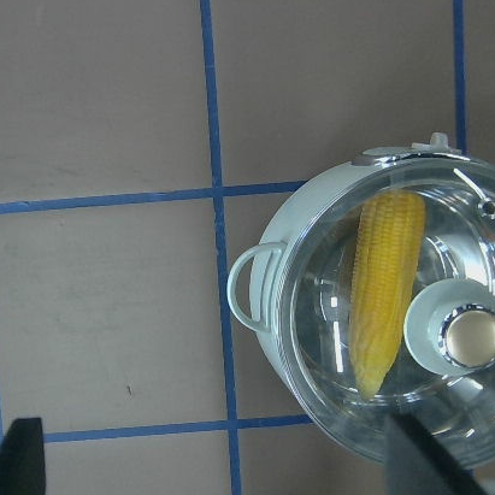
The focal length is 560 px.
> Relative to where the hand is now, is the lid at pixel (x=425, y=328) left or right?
Pretty sure it's right.
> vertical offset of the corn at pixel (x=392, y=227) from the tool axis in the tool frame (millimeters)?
You'd move 27 mm up.
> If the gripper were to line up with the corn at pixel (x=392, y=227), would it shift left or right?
Confirmed: right.
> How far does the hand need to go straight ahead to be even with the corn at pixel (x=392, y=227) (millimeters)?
The corn at pixel (x=392, y=227) is 304 mm ahead.
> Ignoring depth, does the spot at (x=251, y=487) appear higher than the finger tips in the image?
No.
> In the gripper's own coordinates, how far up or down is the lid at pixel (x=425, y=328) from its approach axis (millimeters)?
Move 36 mm down.
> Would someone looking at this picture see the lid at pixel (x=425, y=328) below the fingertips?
No.
